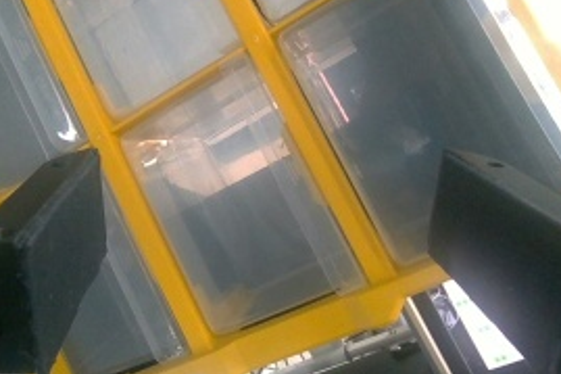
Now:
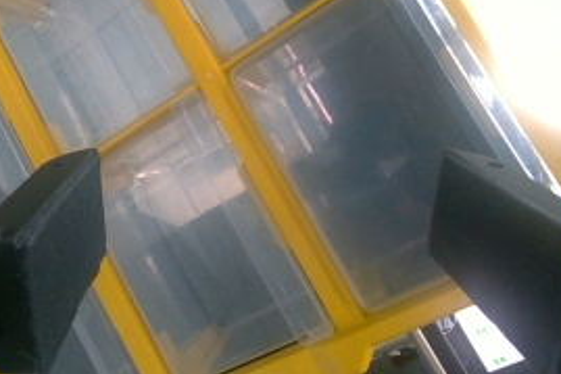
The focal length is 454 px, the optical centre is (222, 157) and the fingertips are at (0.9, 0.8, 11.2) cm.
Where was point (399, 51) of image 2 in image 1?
[445, 20]
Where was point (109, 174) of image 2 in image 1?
[155, 133]
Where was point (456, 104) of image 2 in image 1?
[502, 75]
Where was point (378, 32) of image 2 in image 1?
[425, 1]
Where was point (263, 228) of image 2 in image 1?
[306, 192]
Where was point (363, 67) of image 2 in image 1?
[409, 35]
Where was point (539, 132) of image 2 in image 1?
out of view
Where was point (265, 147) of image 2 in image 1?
[310, 110]
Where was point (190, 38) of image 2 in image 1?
[240, 2]
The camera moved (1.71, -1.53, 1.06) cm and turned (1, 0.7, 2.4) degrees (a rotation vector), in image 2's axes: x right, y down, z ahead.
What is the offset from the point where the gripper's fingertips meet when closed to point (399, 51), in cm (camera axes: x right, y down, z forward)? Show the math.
In image 1: (445, 20)
Lens distortion: small
Without the rotation = (445, 20) rotated by (-1, -0.7, -2.4) degrees = (431, 20)
Disparity in x = 431 − 399 = 32 px
Pixels from centre = 431 − 222 = 209 px
Depth = (focal length × move right − pixels from centre × move ahead) ÷ disparity = (454 × 1.71 − 209 × 1.06) ÷ 32 = (776.34 − 221.54) ÷ 32 = 554.8 ÷ 32 = 17.3 cm
Right of the camera = (x − centre x) × depth ÷ focal length = (399 − 222) × 17.3 ÷ 454 = 6.7 cm
Down from the camera = (y − centre y) × depth ÷ focal length = (51 − 157) × 17.3 ÷ 454 = -4.0 cm
From the fingertips = (right, down, depth) − fingertips = (6.7, -4.0, 17.3) − (0.9, 0.8, 11.2) = (5.8, -4.8, 6.1) cm
Is that point where the fingertips would close? no
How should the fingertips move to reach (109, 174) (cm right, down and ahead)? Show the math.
In image 1: (155, 133)
Lens distortion: small
Without the rotation = (155, 133) rotated by (-1, -0.7, -2.4) degrees = (149, 144)
Disparity in x = 149 − 109 = 40 px
Pixels from centre = 149 − 222 = -73 px
Depth = (focal length × move right − pixels from centre × move ahead) ÷ disparity = (454 × 1.71 − (-73) × 1.06) ÷ 40 = (776.34 − (-77.38)) ÷ 40 = 853.72 ÷ 40 = 21.3 cm
Right of the camera = (x − centre x) × depth ÷ focal length = (109 − 222) × 21.3 ÷ 454 = -5.3 cm
Down from the camera = (y − centre y) × depth ÷ focal length = (174 − 157) × 21.3 ÷ 454 = 0.8 cm
From the fingertips = (right, down, depth) − fingertips = (-5.3, 0.8, 21.3) − (0.9, 0.8, 11.2) = (-6.2, 0.0, 10.1) cm
Is that point where the fingertips would close? no
